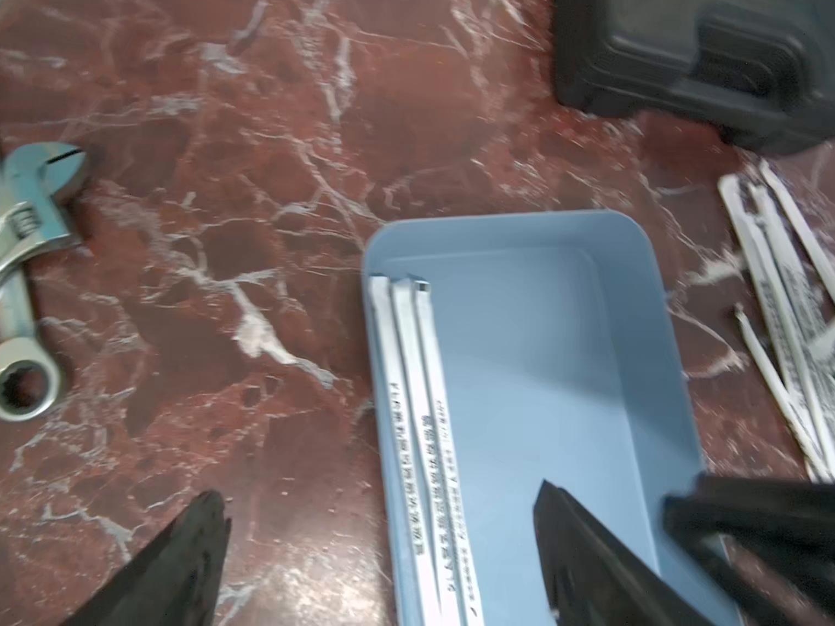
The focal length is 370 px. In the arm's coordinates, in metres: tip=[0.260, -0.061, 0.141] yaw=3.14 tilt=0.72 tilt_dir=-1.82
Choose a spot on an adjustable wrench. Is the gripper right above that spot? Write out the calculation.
Adjustable wrench: at (22, 213)
Spot straight below the gripper: (335, 436)
Offset right in the picture ≈ -0.172 m
Offset up in the picture ≈ 0.114 m
Picture right, in the arm's axes = (cos(yaw), sin(yaw)) = (cos(3.14), sin(3.14)) = (-1.000, 0.002)
Picture up, in the arm's axes = (-sin(yaw), cos(yaw)) = (-0.002, -1.000)
Move = offset right * picture right + offset up * picture up = -0.172 * (-1.000, 0.002) + 0.114 * (-0.002, -1.000) = (0.172, -0.114) m
New position = tip + move = (0.260, -0.061) + (0.172, -0.114) = (0.432, -0.175) m
Length of the move = sqrt(0.172^2 + (-0.114)^2) = 0.206 m
Lined up (within 0.02 m)? 0.206 >= 0.02, so no
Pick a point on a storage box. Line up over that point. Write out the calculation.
Storage box: at (550, 367)
Spot straight below the gripper: (335, 436)
Offset right in the picture ≈ 0.140 m
Offset up in the picture ≈ 0.038 m
Picture right, in the arm's axes = (cos(yaw), sin(yaw)) = (cos(3.14), sin(3.14)) = (-1.000, 0.002)
Picture up, in the arm's axes = (-sin(yaw), cos(yaw)) = (-0.002, -1.000)
Move = offset right * picture right + offset up * picture up = 0.140 * (-1.000, 0.002) + 0.038 * (-0.002, -1.000) = (-0.140, -0.038) m
New position = tip + move = (0.260, -0.061) + (-0.140, -0.038) = (0.120, -0.099) m
Length of the move = sqrt((-0.140)^2 + (-0.038)^2) = 0.145 m
Lined up before the move (within 0.02 m)? 0.145 >= 0.02, so no
